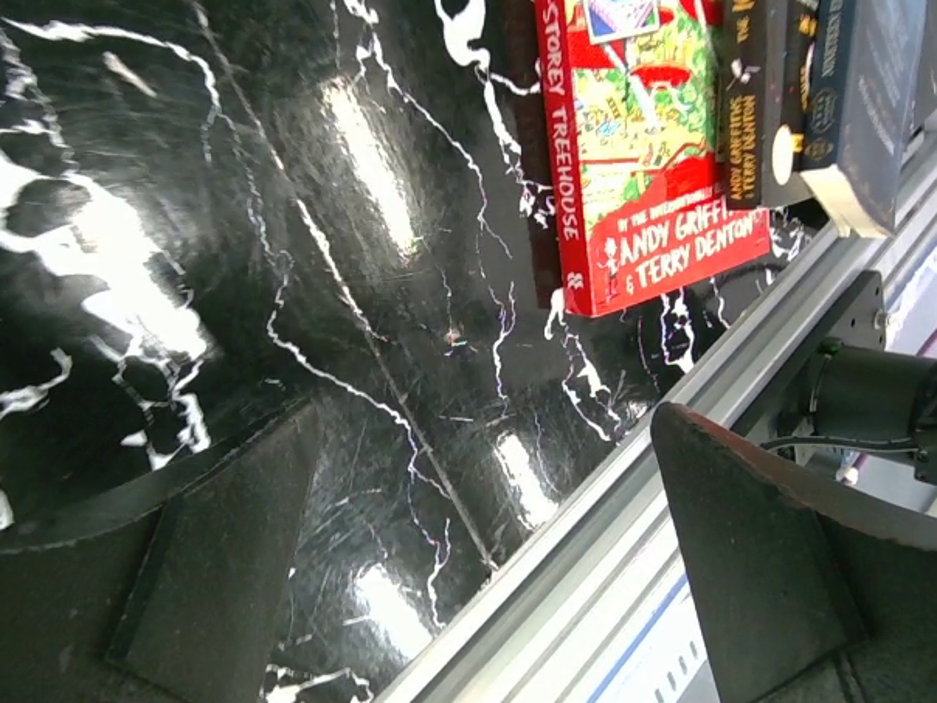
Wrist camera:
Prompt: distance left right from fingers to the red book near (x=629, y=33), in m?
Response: Around 0.047 meters to the right.

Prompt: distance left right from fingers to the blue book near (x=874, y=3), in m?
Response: Around 0.175 meters to the right.

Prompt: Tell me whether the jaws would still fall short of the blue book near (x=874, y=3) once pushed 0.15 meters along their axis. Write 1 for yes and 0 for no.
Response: 1

